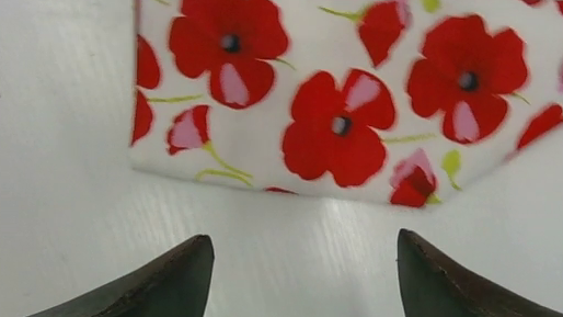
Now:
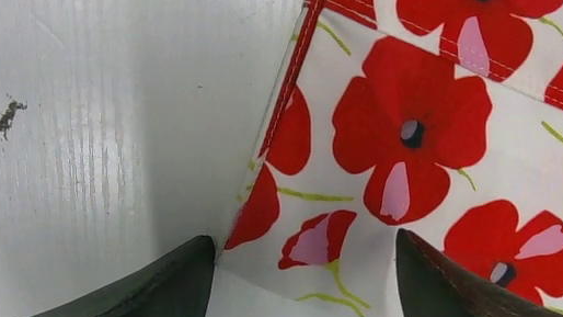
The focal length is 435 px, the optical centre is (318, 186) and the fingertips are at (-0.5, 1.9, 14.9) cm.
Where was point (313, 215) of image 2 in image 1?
[178, 112]
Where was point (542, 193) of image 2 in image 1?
[343, 56]
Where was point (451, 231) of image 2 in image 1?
[293, 106]
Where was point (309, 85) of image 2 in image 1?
[146, 31]
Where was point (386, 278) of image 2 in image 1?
[254, 150]
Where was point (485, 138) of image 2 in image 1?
[285, 31]
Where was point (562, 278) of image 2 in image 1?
[385, 114]
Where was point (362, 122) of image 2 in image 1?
[191, 44]
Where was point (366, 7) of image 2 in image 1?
out of view
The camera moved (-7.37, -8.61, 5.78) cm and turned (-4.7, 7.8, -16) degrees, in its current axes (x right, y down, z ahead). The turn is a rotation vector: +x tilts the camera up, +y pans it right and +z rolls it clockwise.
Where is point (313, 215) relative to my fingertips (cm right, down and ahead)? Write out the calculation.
Match in image 1: (178, 112)
Lens distortion: small
With the camera's turn undone = (178, 112) rotated by (4.7, -7.8, 16) degrees = (140, 23)
Shift in y = 23 - 215 = -192 px
Pixels from centre = 23 - 186 = -163 px
Depth = (focal length × move down - pixels from centre × move ahead) / shift = (435 × (-8.61) - (-163) × 5.78) / (-192) = (-3745.35 - (-942.14)) / (-192) = -2803.21 / (-192) = 14.6 cm
Right of the camera = (x - centre x) × depth / focal length = (313 - 318) × 14.6 / 435 = -0.2 cm
Down from the camera = (y - centre y) × depth / focal length = (215 - 186) × 14.6 / 435 = 1.0 cm
From the fingertips = (right, down, depth) - fingertips = (-0.2, 1.0, 14.6) - (-0.5, 1.9, 14.9) = (0.3, -0.9, -0.3) cm
Would closing now pinch that exact spot? maybe
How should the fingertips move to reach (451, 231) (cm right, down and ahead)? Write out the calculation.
Match in image 1: (293, 106)
Lens distortion: small
With the camera's turn undone = (293, 106) rotated by (4.7, -7.8, 16) degrees = (262, 55)
Shift in x = 262 - 451 = -189 px
Pixels from centre = 262 - 318 = -56 px
Depth = (focal length × move right - pixels from centre × move ahead) / shift = (435 × (-7.37) - (-56) × 5.78) / (-189) = (-3205.95 - (-323.68)) / (-189) = -2882.27 / (-189) = 15.3 cm
Right of the camera = (x - centre x) × depth / focal length = (451 - 318) × 15.3 / 435 = 4.7 cm
Down from the camera = (y - centre y) × depth / focal length = (231 - 186) × 15.3 / 435 = 1.6 cm
From the fingertips = (right, down, depth) - fingertips = (4.7, 1.6, 15.3) - (-0.5, 1.9, 14.9) = (5.2, -0.3, 0.4) cm
Would closing now pinch that exact spot? no
